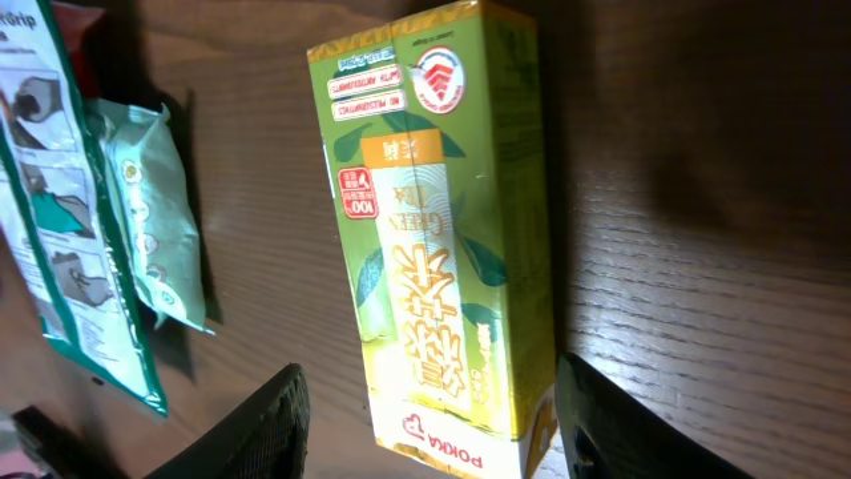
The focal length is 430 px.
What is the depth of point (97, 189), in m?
0.224
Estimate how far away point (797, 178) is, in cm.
10.1
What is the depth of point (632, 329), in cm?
13.1
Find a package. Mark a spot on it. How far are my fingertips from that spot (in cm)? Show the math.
Where the fingertips would meet: at (420, 396), depth ~ 9.5 cm
Package: at (427, 92), depth ~ 10.4 cm
Forward = object depth - fingertip depth = 10.4 - 9.5 = 0.9 cm
Right of the fingertips ~ 0.2 cm
Down from the fingertips ~ -7.0 cm
Total distance = sqrt(forward**2 + right**2 + down**2) = sqrt(0.9**2 + 0.2**2 + (-7.0)**2) = 7.1 cm
